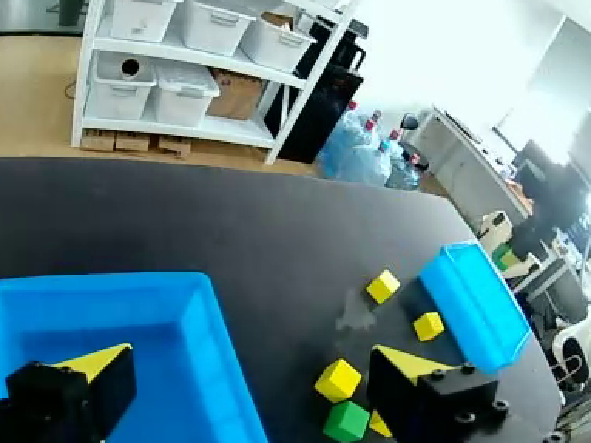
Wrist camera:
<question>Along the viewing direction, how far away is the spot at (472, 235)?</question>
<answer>82.1 centimetres</answer>
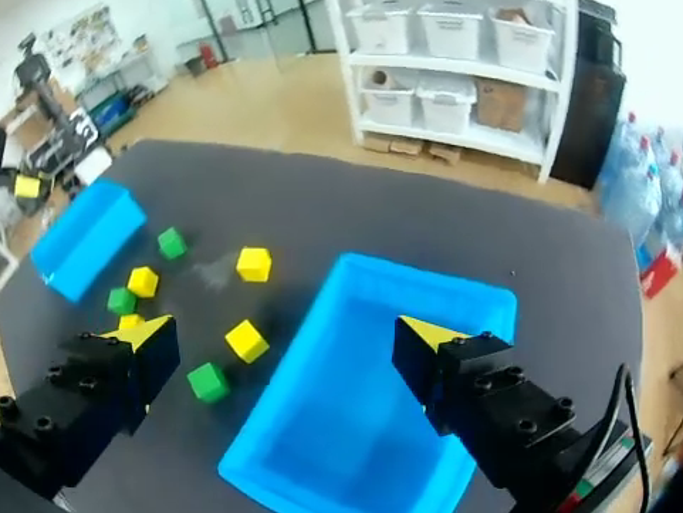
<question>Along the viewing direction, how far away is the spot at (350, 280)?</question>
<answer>29.5 centimetres</answer>
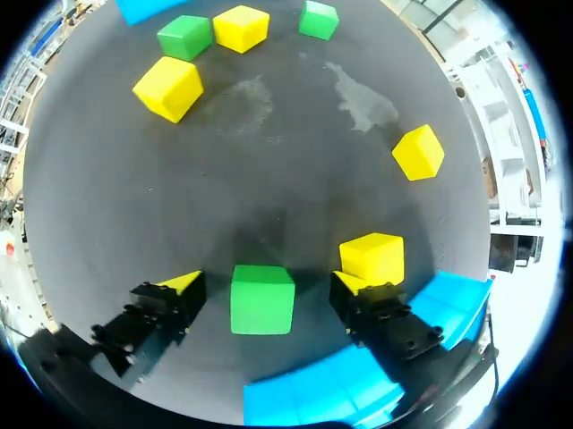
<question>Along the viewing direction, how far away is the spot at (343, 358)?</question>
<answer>10.2 centimetres</answer>
